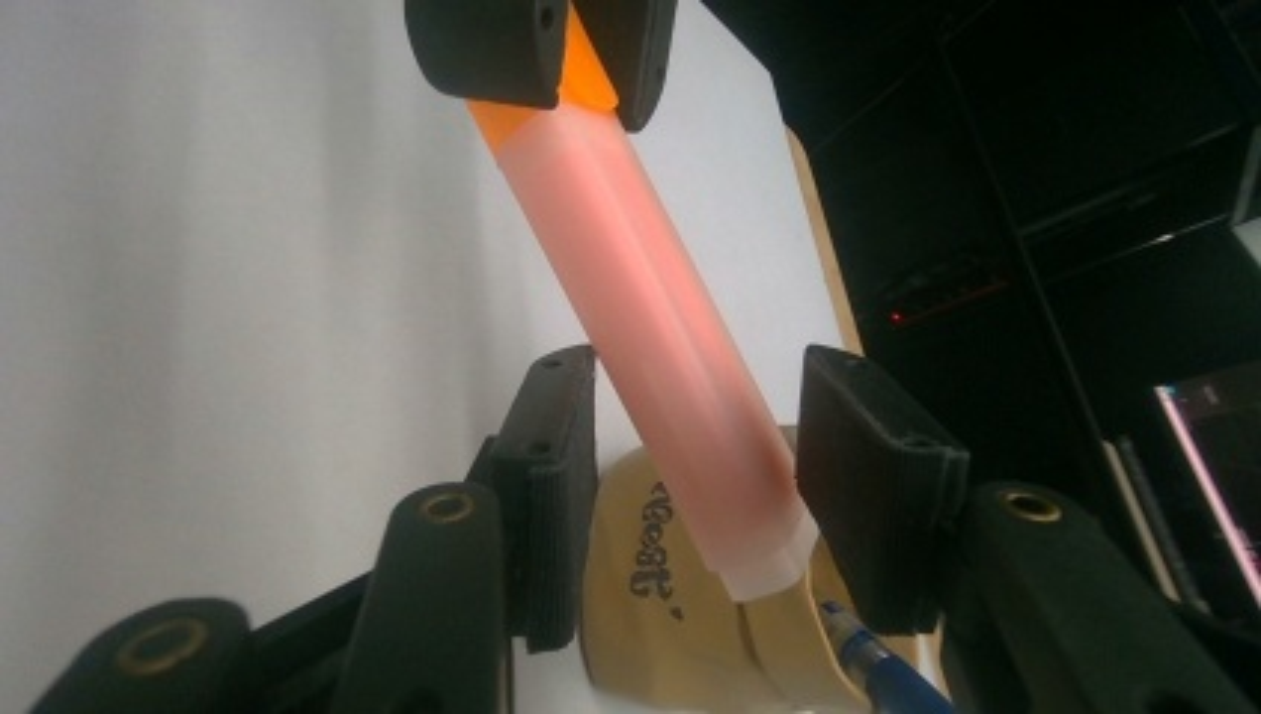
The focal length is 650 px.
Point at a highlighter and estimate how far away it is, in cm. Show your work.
Position in the image: (563, 150)
Endpoints: (548, 112), (786, 588)
Size in the image = √((786 − 548)² + (588 − 112)²) = 532 px
Actual size ≈ 8.2 cm
Distance from the camera = focal length × actual size / size in the image = 650 × 8.2 / 532 = 10.0 cm
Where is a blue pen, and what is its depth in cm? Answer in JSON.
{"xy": [887, 676], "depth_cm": 14.7}
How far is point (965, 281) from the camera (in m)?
1.984
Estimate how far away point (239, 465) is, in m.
0.134
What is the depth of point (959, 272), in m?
1.998
